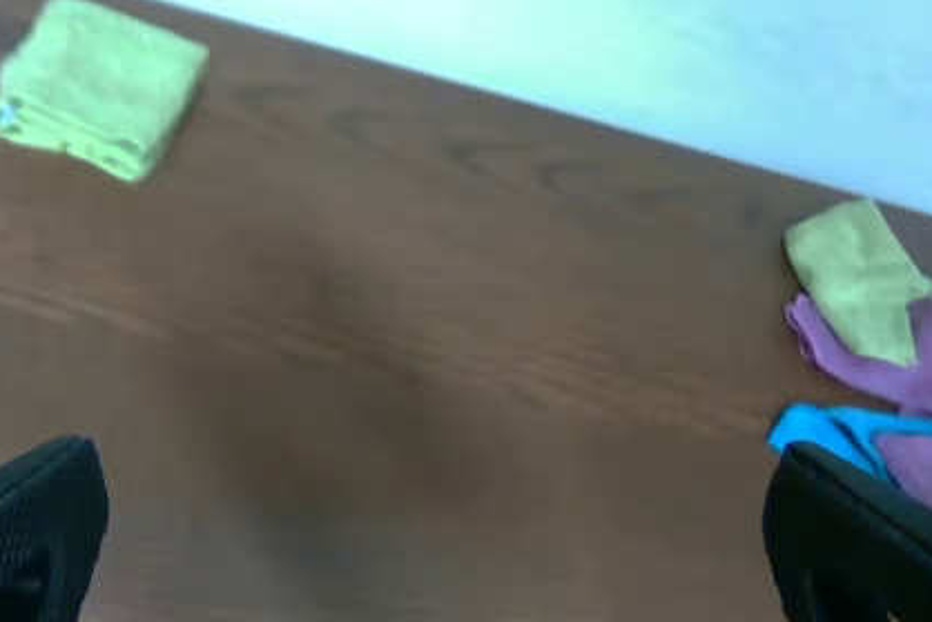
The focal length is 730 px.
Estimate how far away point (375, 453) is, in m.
0.482
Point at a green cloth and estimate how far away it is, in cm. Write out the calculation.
Location: (857, 273)
Opposite edges: (816, 217), (913, 345)
Apparent size = √((913 − 816)² + (345 − 217)²) = 161 px
Actual size ≈ 15.1 cm
Distance from the camera = focal length × actual size ÷ apparent size = 730 × 15.1 ÷ 161 = 68.5 cm
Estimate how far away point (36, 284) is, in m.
0.477
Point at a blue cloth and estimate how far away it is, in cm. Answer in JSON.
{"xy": [841, 429], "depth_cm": 61.0}
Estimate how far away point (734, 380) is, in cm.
62.6
